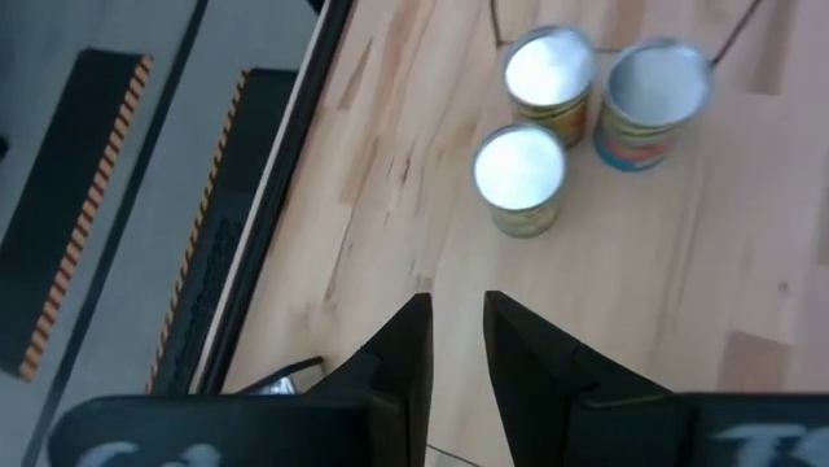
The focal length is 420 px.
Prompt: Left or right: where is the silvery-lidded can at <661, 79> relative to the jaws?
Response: Right.

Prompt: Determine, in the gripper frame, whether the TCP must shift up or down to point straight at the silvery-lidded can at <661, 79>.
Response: Up.

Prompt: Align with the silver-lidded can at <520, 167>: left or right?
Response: Right.

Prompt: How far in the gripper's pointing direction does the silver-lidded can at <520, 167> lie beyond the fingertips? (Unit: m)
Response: Approx. 0.211 m.

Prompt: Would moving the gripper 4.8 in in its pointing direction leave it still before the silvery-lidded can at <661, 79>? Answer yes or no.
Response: Yes.

